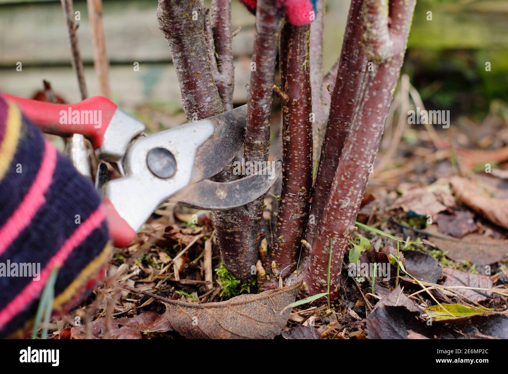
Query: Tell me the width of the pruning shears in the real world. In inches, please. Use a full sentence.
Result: In reality, the pruning shears is 2.4 in wide.
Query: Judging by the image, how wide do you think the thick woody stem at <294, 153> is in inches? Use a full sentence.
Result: To fit around the thick woody stem at <294, 153>, the fingers should spread 0.6 in.
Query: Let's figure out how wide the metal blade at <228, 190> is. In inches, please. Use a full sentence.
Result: Side to side, the width of the metal blade at <228, 190> is about 0.5 in.
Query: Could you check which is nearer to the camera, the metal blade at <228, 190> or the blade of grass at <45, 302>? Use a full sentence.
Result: Of the metal blade at <228, 190> and the blade of grass at <45, 302>, the one in front from the camera's view is the blade of grass.
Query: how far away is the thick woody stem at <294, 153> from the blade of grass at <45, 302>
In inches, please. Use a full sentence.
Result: The segment joining the blade of grass at <45, 302> and the thick woody stem at <294, 153> has a length of 5.6 in.
